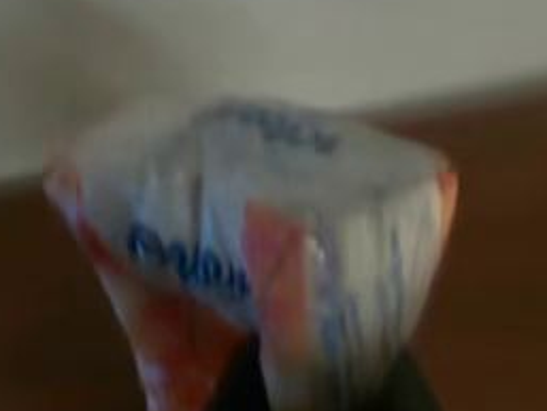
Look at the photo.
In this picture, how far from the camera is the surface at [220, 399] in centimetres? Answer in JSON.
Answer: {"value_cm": 8.0}
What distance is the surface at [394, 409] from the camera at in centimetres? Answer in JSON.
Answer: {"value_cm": 7.4}
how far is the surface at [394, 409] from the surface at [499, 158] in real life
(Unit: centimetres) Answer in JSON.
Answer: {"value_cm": 43.5}
